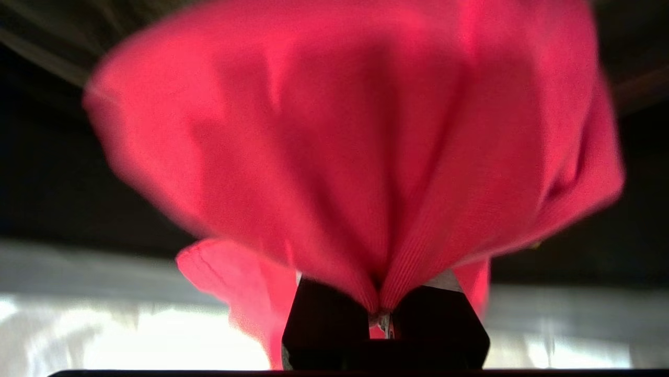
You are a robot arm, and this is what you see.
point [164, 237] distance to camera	0.199 m
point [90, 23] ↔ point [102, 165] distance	0.076 m
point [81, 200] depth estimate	0.176 m
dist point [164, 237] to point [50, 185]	0.061 m
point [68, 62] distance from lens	0.177 m
